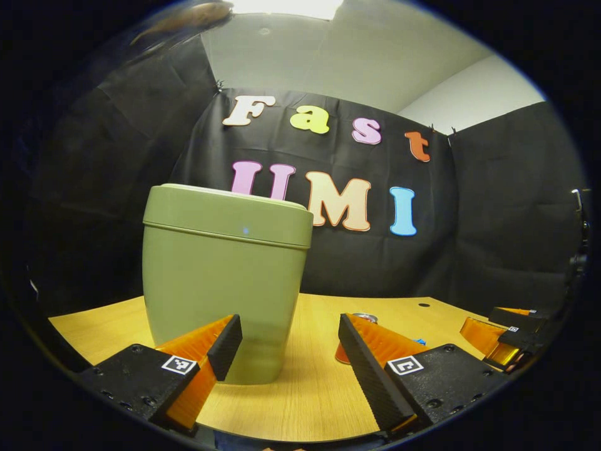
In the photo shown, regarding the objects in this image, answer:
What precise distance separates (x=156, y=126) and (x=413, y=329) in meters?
1.172

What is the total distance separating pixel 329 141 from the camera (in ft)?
2.989

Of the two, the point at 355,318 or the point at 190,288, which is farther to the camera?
the point at 190,288

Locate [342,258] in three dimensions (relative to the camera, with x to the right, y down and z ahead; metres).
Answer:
(0.185, 0.164, 0.849)

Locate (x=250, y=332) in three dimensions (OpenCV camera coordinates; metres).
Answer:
(-0.050, 0.125, 0.171)

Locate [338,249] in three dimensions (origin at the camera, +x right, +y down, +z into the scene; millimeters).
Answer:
(167, 120, 853)

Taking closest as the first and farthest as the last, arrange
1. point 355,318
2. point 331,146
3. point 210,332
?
point 210,332 → point 355,318 → point 331,146

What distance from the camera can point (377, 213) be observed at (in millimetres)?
892

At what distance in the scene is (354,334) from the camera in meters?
0.102

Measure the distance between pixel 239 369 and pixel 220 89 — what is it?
1.405 m

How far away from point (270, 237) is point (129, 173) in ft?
2.173

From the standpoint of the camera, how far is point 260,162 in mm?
845

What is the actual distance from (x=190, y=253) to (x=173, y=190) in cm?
6.7

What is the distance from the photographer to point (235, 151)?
2.737 ft

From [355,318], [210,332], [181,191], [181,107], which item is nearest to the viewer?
[210,332]

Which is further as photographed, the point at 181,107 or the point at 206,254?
the point at 181,107

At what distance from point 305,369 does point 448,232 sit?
3.577ft

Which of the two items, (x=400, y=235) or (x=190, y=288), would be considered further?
(x=400, y=235)

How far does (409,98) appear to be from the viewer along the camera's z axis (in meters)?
1.505

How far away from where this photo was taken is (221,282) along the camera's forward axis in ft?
0.538

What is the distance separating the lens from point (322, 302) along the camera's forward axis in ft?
2.237

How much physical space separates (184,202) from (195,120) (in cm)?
97.2

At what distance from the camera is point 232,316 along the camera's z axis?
0.449 ft
